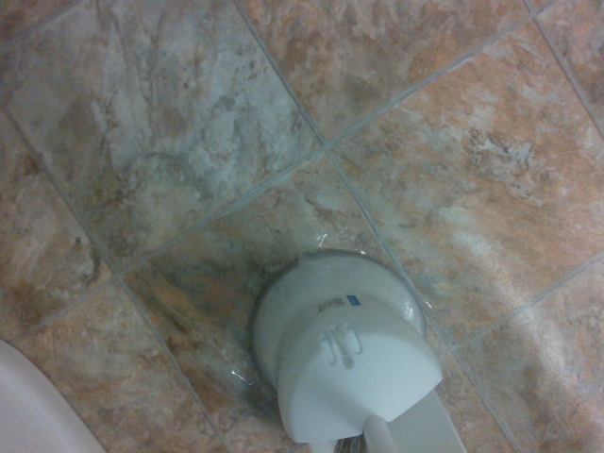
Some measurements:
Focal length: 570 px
Q: From where this photo was taken, how far away is pixel <13, 354>? No need to be exact.
A: 0.46 metres
Q: From where this photo was taken, how far away is pixel <197, 370>? No need to be exact.
A: 0.46 metres
Q: From where this photo was taken, how far away is pixel <37, 274>? No need to be exact.
A: 0.45 metres
Q: From where this photo was taken, how far away is pixel <58, 127>? No need to be exact.
A: 0.45 metres
Q: From where this photo was taken, how far away is pixel <75, 257>? No need to be exact.
A: 0.46 metres
Q: From where this photo was taken, how far away is pixel <70, 315>? No need to be exact.
A: 0.46 metres
